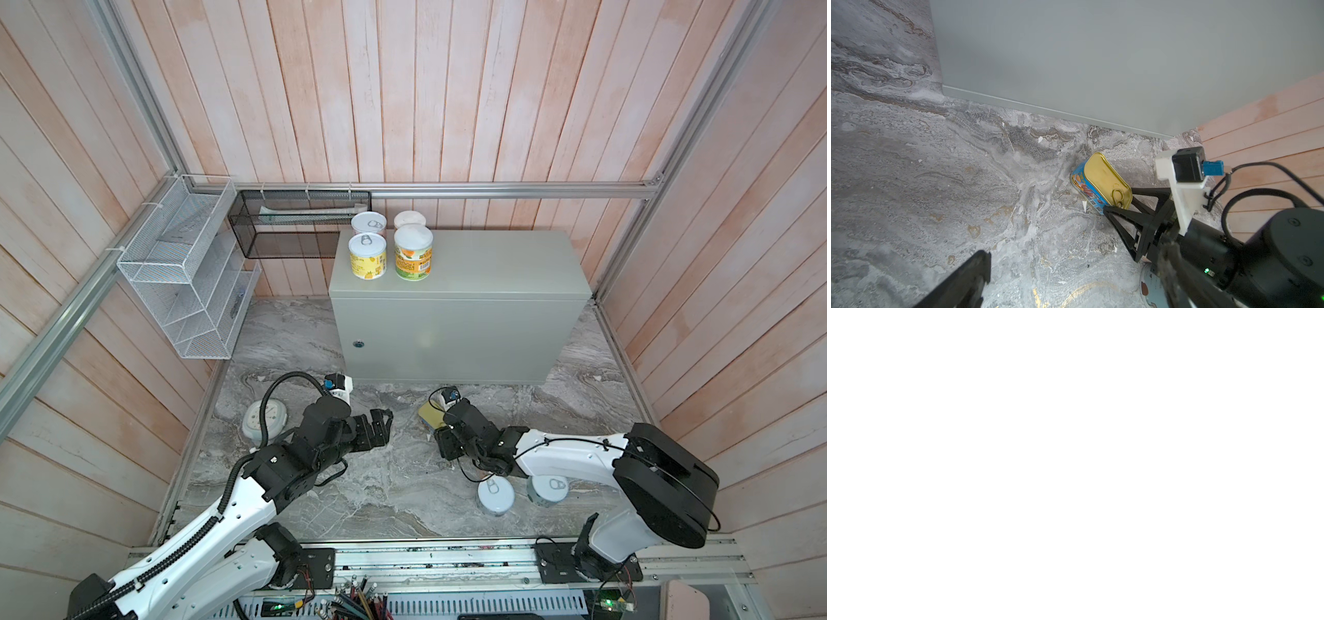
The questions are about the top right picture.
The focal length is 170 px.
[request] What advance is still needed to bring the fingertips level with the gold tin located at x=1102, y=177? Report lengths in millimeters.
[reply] Roughly 172 mm.
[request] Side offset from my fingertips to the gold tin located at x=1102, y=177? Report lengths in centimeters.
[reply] Right by 5.0 cm.
